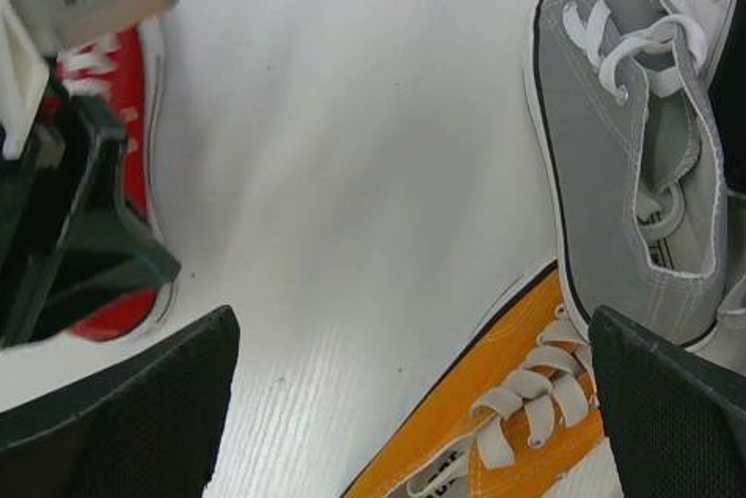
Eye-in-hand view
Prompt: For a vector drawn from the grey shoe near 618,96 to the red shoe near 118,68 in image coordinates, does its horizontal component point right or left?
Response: left

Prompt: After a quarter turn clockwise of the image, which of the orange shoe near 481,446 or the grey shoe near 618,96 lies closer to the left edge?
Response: the orange shoe

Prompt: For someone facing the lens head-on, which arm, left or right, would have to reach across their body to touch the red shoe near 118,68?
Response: left

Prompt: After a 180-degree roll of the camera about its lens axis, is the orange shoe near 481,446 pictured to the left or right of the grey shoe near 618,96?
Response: right

